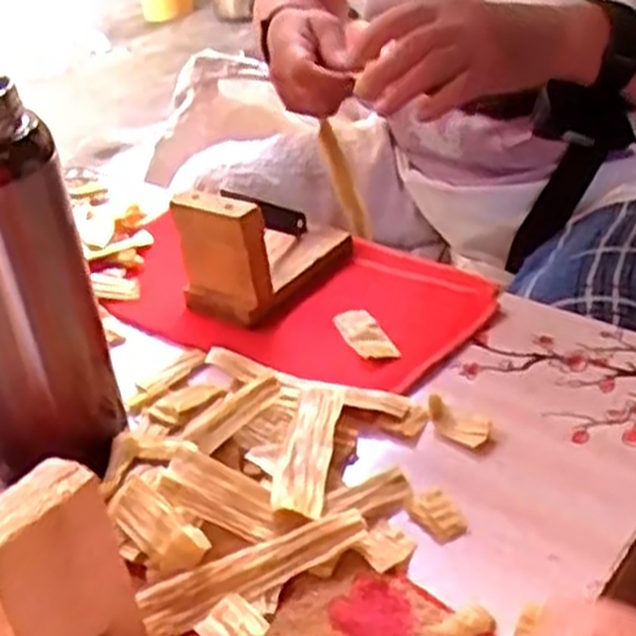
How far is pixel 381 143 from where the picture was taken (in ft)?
2.877

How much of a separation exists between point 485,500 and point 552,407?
0.076 metres

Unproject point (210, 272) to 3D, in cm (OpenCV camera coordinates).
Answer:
(-6.7, -2.8, 56.2)

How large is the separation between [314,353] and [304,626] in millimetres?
186

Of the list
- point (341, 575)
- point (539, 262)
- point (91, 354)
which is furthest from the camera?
point (539, 262)

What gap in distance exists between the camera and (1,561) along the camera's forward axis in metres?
0.258

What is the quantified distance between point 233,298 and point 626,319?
0.245 meters

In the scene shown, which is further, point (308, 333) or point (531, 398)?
point (308, 333)

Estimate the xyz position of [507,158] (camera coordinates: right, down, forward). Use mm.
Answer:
(162, -137, 777)

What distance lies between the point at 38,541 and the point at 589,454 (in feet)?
0.945

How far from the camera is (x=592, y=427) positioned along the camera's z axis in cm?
47.6

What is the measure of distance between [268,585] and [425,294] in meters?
0.240

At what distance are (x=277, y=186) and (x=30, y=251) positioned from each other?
0.415 meters

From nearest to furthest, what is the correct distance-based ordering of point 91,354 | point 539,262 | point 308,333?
1. point 91,354
2. point 308,333
3. point 539,262

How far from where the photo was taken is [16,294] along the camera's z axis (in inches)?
16.59

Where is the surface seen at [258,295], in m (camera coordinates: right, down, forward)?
(-0.037, -0.014, 0.563)

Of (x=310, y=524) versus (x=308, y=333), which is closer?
(x=310, y=524)

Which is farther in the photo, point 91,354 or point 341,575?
point 91,354

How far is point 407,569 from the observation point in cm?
41.2

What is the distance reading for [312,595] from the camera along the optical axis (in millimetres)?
402

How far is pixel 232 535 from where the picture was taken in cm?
41.8

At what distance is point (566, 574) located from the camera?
1.328 ft

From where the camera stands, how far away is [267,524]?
1.378 feet
